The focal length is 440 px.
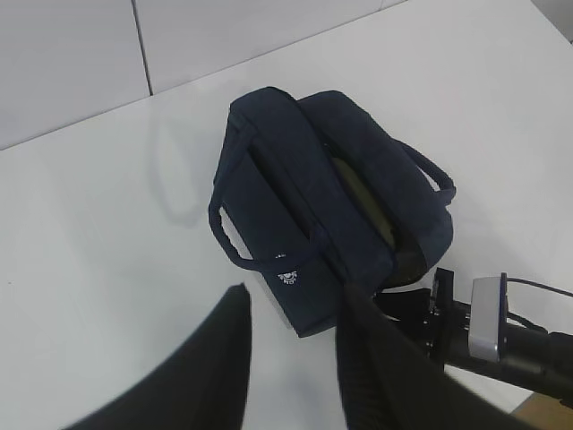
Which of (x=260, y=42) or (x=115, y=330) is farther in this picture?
(x=260, y=42)

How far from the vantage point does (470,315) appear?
0.363m

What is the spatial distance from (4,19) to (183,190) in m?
0.253

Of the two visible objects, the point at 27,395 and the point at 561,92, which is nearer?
the point at 27,395

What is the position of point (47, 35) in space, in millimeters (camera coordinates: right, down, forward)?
(-240, -166, 447)

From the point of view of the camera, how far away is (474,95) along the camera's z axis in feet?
2.283

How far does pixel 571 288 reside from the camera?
1.965 ft

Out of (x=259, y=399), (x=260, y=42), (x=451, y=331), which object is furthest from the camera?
(x=260, y=42)

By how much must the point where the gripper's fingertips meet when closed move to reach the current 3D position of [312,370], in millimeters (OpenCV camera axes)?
(27, 160, 389)

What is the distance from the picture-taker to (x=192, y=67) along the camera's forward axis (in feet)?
1.977

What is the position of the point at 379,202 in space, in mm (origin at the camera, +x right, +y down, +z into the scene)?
(83, 2, 397)

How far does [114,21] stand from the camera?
0.475 meters

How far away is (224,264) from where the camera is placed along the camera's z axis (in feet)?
1.764

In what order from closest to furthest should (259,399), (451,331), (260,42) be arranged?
1. (451,331)
2. (259,399)
3. (260,42)

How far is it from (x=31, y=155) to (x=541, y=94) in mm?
755

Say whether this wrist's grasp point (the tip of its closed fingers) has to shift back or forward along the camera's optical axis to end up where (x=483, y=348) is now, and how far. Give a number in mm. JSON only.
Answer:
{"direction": "forward", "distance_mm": 224}

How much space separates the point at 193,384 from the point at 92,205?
1.695 ft

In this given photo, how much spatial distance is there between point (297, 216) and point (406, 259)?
0.343 feet

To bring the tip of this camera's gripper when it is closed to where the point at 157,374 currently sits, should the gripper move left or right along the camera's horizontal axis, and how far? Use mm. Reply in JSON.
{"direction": "left", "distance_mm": 25}

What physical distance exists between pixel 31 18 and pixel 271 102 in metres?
0.241

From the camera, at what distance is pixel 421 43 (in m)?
0.719

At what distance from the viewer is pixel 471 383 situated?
53.4cm

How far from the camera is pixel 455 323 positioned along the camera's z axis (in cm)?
37.2

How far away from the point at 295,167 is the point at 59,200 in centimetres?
31.4

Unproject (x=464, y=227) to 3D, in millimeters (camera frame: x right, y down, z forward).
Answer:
(244, 37, 608)

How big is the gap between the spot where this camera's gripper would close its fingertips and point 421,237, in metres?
0.296

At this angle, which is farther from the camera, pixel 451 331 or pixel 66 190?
pixel 66 190
